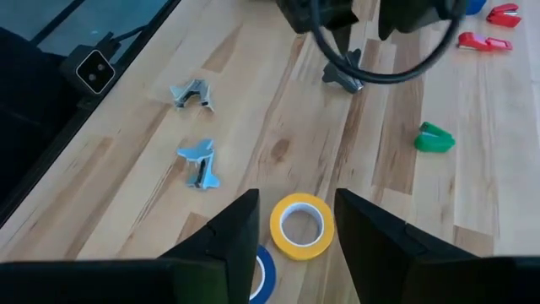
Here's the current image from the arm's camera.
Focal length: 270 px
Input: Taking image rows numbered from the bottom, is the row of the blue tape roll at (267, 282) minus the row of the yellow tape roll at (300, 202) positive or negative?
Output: negative
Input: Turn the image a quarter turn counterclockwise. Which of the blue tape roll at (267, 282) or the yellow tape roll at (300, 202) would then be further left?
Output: the yellow tape roll
